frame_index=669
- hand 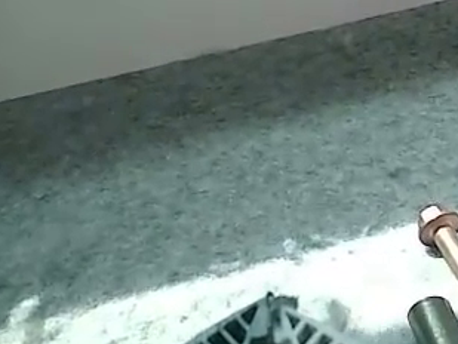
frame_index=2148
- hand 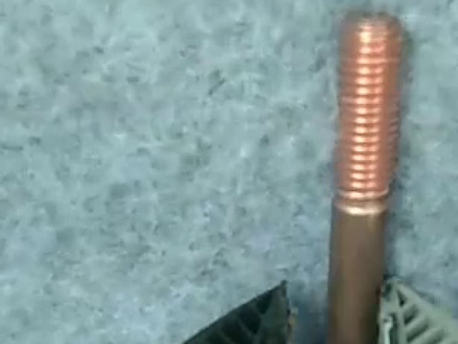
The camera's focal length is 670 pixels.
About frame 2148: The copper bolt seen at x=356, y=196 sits 10.5 cm from the camera.
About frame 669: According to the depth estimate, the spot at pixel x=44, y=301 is 31.1 cm from the camera.
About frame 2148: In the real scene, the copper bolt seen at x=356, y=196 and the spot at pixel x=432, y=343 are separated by 2.6 cm, point to point.
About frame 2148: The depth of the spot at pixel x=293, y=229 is 11.7 cm.
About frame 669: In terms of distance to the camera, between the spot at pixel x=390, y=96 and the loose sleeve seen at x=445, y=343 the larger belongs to the spot at pixel x=390, y=96.
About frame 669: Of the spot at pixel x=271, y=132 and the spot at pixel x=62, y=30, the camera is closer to the spot at pixel x=271, y=132.
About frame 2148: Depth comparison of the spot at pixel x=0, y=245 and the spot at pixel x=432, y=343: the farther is the spot at pixel x=0, y=245.
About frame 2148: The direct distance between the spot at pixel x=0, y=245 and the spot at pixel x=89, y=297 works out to 1.8 cm.
